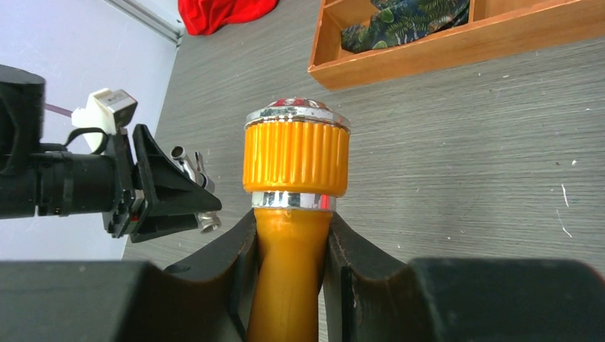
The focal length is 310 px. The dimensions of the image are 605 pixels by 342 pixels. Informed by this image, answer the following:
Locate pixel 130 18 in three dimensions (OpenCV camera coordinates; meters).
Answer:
(-0.422, -0.393, 0.768)

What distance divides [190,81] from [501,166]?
2.009 ft

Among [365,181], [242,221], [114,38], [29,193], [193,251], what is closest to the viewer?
[242,221]

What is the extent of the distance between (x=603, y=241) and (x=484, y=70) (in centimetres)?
16.2

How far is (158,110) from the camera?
0.738 m

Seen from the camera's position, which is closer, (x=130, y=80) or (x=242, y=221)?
(x=242, y=221)

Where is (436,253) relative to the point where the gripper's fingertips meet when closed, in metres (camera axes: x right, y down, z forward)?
(0.121, 0.050, 0.115)

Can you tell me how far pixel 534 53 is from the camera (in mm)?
257

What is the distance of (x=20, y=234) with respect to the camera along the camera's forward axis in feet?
1.967

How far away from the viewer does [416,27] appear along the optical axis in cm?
27.0

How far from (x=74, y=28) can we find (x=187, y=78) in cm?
27.1

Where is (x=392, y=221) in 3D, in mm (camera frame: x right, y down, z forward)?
(90, 45, 297)

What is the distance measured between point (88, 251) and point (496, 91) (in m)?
0.808

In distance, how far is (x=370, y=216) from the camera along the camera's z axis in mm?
313

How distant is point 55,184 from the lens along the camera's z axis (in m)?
0.258

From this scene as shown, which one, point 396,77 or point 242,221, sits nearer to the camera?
point 242,221

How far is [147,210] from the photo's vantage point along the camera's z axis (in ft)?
0.917

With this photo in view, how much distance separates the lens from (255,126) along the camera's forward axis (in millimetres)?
106

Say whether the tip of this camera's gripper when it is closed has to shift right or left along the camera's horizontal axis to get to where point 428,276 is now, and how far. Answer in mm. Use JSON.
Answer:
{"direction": "right", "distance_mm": 20}

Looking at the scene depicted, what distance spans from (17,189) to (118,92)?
0.152 m

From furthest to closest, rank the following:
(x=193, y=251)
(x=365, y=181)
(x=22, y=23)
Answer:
1. (x=22, y=23)
2. (x=193, y=251)
3. (x=365, y=181)

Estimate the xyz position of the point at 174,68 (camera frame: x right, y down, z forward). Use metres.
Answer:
(-0.302, -0.258, 0.745)

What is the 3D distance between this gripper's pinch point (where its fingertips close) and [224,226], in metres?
0.334

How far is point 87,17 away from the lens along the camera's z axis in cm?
69.5

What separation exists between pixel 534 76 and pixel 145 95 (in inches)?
31.92

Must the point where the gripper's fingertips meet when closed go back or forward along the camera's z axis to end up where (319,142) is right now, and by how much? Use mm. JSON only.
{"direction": "back", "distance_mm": 48}

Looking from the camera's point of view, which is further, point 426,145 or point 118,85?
point 118,85
